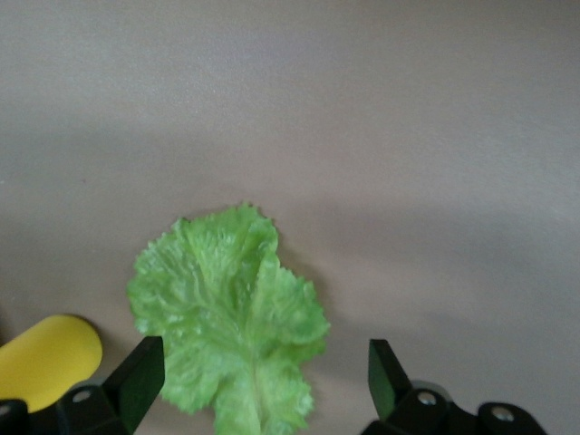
Input: After an up-down flip of the picture, where would the lettuce located at [238, 322] sit relative to the yellow squeeze bottle located at [57, 353]: right or left?
[1] left
[2] right
Output: 2
Input: In a mirrored, selfie-style preview of this shot, which way from the yellow squeeze bottle located at [57, 353] is the lettuce located at [238, 322]: left or right?
[1] left
[2] right
Output: 1
